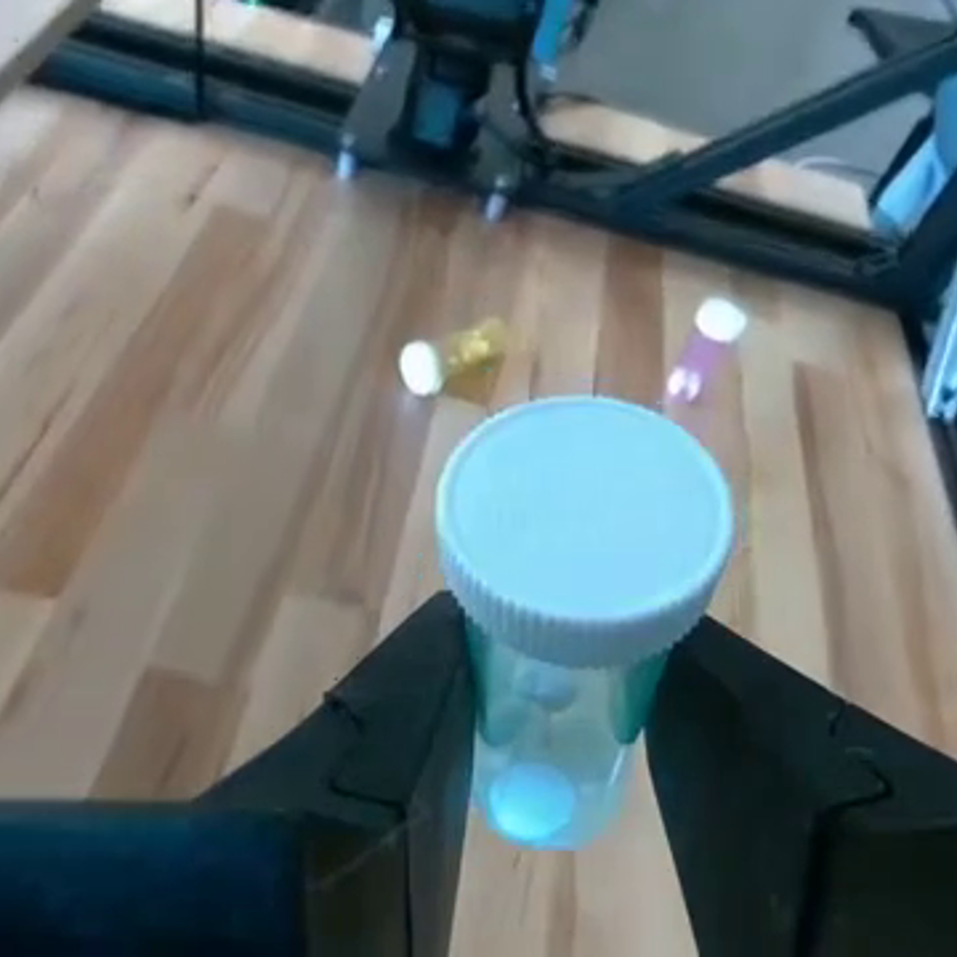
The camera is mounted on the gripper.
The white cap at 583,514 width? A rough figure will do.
About 1 inch.
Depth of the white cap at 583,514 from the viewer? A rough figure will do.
About 3 inches.
